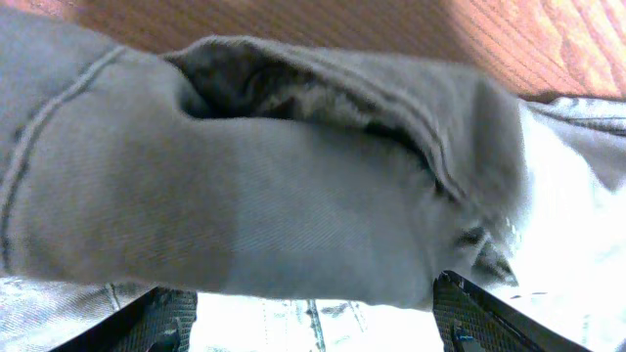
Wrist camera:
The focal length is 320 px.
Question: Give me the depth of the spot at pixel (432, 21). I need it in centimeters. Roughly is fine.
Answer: The spot at pixel (432, 21) sits about 13 cm away.

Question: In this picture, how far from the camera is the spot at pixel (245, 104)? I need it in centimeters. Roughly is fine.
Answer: It's about 11 cm away.

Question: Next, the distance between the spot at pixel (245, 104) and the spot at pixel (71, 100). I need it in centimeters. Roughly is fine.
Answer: roughly 5 cm

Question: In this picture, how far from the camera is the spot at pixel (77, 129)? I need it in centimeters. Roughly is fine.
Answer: The depth is 8 cm.

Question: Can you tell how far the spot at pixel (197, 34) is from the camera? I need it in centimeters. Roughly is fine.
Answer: Close to 10 cm.

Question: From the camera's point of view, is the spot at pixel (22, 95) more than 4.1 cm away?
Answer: yes

